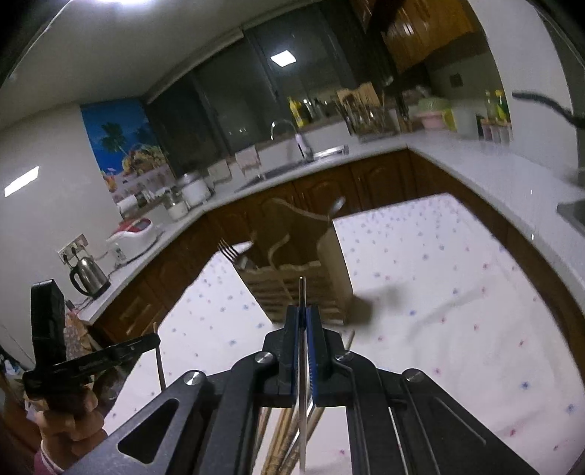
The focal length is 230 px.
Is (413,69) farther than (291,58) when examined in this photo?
No

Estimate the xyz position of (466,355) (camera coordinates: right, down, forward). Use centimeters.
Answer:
(20.5, 13.5, 18.5)

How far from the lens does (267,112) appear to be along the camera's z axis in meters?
1.84

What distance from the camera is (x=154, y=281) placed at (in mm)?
1104

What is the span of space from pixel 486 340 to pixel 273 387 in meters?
0.28

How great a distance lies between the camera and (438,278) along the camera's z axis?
1.016 ft

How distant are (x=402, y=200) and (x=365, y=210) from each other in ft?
0.79

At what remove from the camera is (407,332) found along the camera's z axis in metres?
0.26

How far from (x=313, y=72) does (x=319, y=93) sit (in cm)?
22.0

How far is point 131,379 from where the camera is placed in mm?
348

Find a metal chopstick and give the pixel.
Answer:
(302, 369)

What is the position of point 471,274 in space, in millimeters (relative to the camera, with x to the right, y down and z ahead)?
(282, 54, 279)

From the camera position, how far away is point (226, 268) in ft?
2.17

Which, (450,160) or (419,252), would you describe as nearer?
(419,252)

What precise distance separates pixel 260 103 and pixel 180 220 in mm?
1241

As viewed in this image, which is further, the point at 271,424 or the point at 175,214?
the point at 175,214

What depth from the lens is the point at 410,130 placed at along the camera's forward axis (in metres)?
1.35

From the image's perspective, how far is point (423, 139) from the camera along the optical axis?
1041 millimetres
